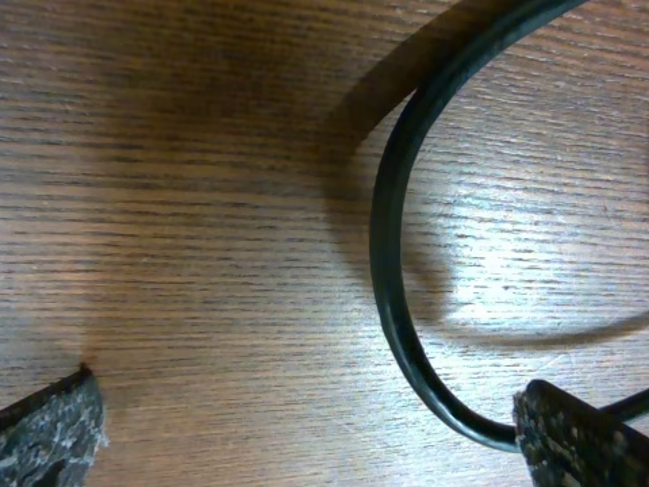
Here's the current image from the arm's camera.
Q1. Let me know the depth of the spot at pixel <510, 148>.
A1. 8.8cm

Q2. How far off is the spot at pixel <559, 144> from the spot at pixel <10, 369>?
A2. 12.2cm

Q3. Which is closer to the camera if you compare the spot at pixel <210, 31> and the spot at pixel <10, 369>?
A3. The spot at pixel <210, 31>

